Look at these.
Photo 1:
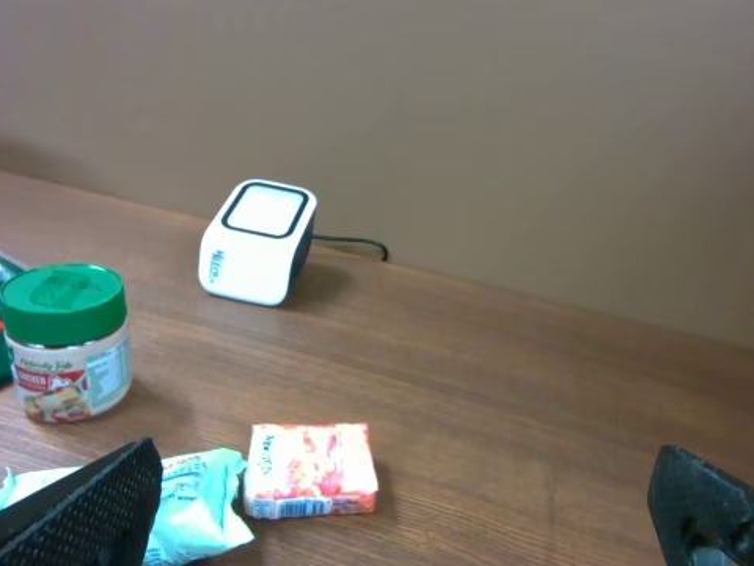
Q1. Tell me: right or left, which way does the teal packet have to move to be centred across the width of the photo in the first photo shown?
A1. right

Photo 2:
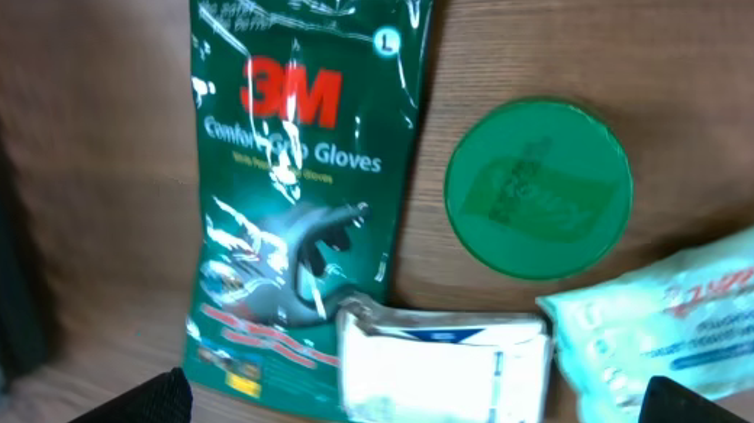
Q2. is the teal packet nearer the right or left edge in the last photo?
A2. right

